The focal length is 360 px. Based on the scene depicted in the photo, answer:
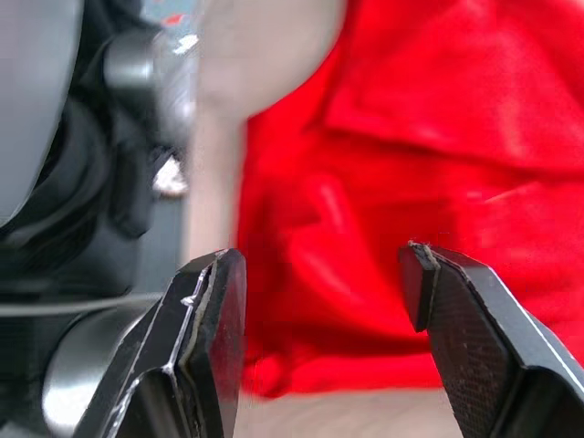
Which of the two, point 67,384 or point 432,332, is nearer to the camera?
point 432,332

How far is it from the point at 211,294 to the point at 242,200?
92 millimetres

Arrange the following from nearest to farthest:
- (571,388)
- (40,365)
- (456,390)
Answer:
(571,388), (456,390), (40,365)

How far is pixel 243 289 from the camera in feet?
0.30

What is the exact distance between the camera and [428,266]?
8.1cm

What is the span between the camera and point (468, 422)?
70mm

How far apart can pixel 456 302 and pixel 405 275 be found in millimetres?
21

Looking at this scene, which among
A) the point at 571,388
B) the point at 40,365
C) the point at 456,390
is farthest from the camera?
the point at 40,365

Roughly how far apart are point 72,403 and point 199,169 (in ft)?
0.57

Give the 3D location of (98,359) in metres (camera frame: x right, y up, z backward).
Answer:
(-0.124, -0.090, -0.225)

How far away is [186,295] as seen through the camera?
7.0cm

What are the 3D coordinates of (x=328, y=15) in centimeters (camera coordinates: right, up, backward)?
(1.7, 9.3, -16.2)

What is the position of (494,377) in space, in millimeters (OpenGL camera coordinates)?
(36, -28, -62)

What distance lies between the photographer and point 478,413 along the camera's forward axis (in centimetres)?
6.7

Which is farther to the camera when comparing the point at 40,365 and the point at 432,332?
the point at 40,365

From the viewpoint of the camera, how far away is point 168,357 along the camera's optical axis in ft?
0.19

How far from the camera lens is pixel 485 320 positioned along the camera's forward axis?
0.06m

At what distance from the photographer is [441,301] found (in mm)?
81

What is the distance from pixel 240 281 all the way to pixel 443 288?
0.154 feet

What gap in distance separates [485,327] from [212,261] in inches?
2.22

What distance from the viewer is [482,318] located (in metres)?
0.06
